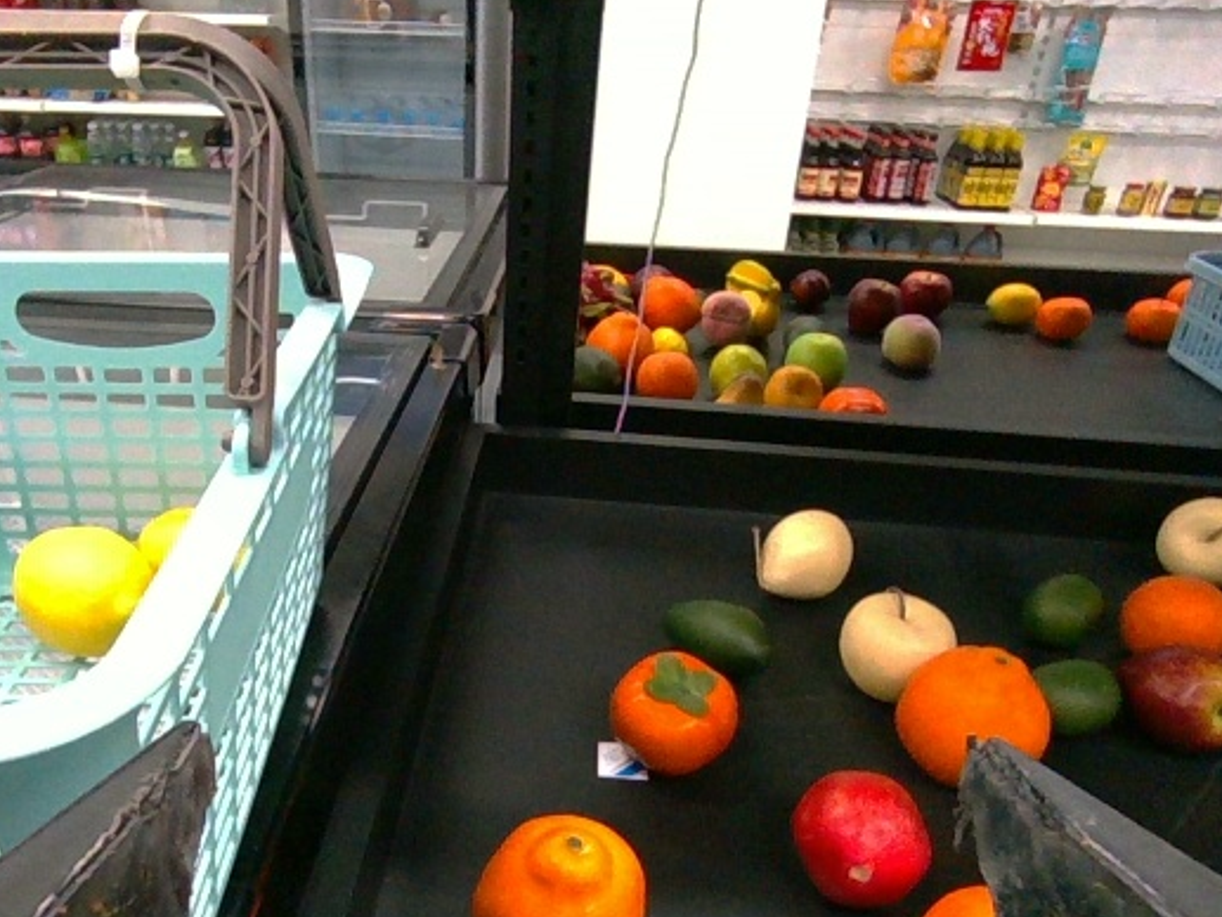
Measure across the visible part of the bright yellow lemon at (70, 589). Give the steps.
Actual size: about 6.4 cm
Opposite edges: (42, 640), (107, 527)
Size in pixels = sqrt((107 - 42)^2 + (640 - 527)^2) = 130 px
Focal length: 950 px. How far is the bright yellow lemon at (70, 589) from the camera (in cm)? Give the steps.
Distance = focal length * actual size / size in pixels = 950 * 6.4 / 130 = 46.8 cm
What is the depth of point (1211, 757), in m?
0.679
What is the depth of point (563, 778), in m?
0.644
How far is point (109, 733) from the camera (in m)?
0.182
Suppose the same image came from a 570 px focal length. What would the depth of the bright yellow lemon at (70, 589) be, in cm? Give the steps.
Distance = focal length * actual size / size in pixels = 570 * 6.4 / 130 = 28.1 cm
